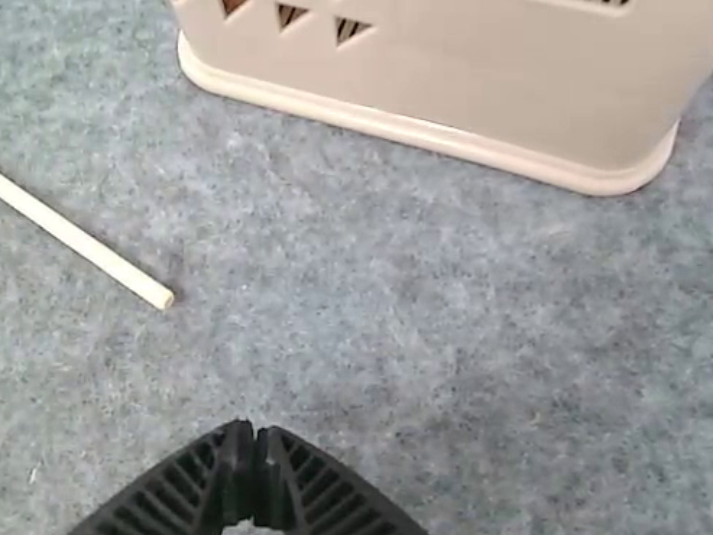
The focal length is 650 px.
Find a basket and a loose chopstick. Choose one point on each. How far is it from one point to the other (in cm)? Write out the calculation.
Basket: at (453, 74), depth ≈ 16.0 cm
Loose chopstick: at (3, 190), depth ≈ 19.2 cm
Gap across the image ≈ 12.7 cm
Depth gap = 19.2 - 16.0 = 3.2 cm
Distance = √(gap across the image² + depth gap²) = √(12.7² + 3.2²) = 13.1 cm
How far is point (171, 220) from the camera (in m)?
0.186
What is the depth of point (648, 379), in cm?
15.8
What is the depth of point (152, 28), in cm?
21.0
